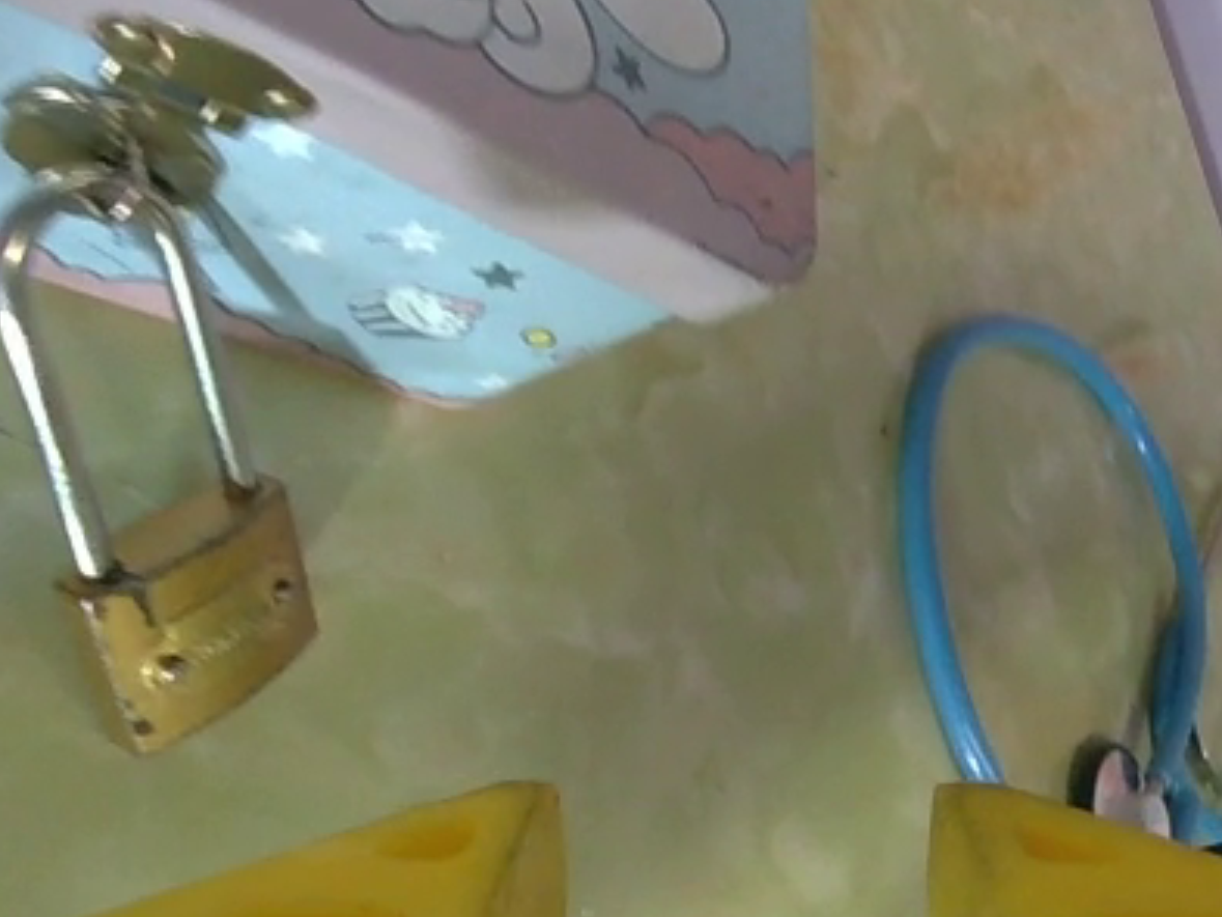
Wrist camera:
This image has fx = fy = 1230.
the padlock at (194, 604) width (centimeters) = 2
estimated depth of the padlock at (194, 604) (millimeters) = 153
